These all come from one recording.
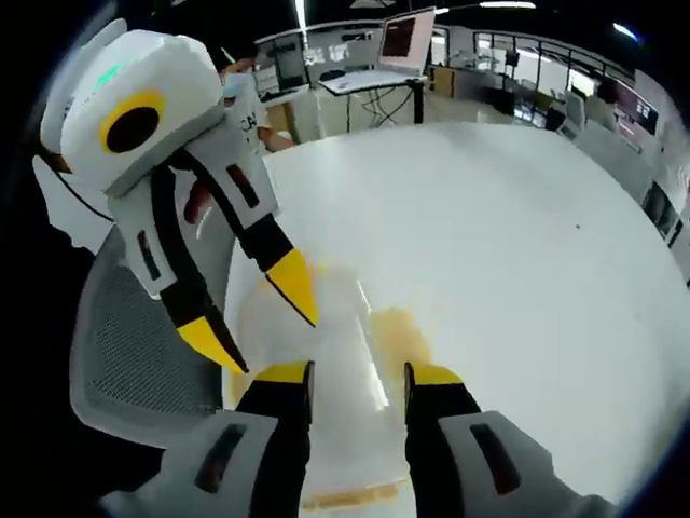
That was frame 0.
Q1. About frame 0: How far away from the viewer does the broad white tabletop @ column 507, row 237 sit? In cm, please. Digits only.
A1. 27.2

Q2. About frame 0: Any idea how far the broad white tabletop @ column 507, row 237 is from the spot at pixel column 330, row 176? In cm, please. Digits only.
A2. 33.1

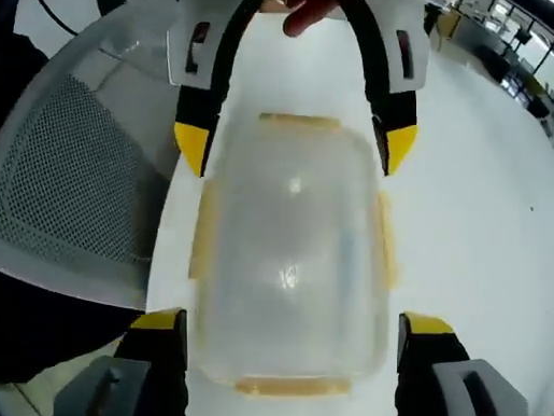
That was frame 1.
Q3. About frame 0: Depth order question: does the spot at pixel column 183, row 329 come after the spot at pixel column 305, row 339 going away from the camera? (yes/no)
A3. No.

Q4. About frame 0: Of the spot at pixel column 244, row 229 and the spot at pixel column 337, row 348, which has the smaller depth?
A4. spot at pixel column 244, row 229

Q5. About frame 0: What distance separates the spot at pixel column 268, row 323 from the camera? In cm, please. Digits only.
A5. 24.6

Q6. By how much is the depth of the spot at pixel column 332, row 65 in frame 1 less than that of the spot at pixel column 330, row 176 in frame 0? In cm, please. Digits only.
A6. 10.7

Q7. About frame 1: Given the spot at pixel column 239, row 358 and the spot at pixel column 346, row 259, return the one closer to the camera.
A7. spot at pixel column 239, row 358

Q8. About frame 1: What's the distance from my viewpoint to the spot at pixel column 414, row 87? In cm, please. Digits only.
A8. 8.5

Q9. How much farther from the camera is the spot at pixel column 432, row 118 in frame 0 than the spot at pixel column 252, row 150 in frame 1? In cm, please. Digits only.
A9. 226.6

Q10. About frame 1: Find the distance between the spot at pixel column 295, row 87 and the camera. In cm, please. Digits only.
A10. 28.2

